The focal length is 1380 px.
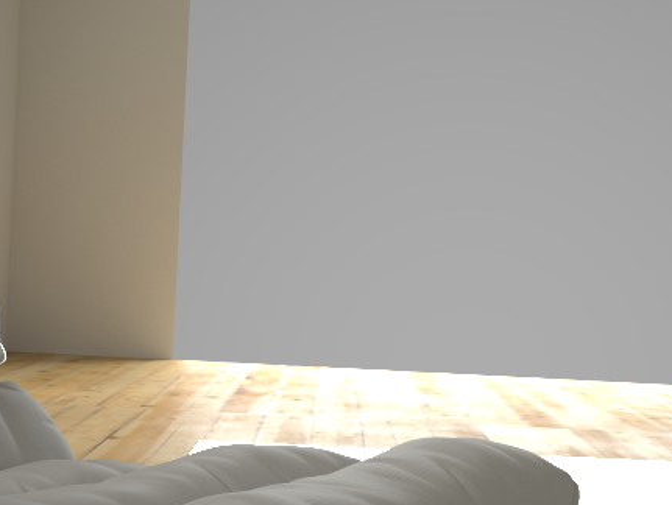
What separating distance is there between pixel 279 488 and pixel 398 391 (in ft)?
15.3

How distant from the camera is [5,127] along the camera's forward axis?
619cm

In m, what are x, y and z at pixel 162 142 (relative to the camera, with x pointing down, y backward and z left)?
(-0.49, -6.36, 0.77)

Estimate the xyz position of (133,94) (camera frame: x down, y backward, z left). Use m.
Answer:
(-0.70, -6.36, 0.90)

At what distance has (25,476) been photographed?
102 cm

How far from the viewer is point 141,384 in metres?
5.17

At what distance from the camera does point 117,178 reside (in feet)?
20.9

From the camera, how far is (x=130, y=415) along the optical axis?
4.22m

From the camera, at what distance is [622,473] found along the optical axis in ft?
11.4

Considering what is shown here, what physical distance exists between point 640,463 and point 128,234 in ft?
10.7

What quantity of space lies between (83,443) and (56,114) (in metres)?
3.04

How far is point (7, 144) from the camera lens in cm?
623

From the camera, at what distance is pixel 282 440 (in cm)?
382

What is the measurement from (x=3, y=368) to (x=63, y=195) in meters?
1.10

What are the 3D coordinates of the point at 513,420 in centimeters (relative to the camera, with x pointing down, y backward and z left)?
(56, -458, -59)

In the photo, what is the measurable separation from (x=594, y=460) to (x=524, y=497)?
2852mm

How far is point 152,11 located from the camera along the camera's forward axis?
636cm

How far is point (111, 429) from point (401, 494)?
3185 millimetres
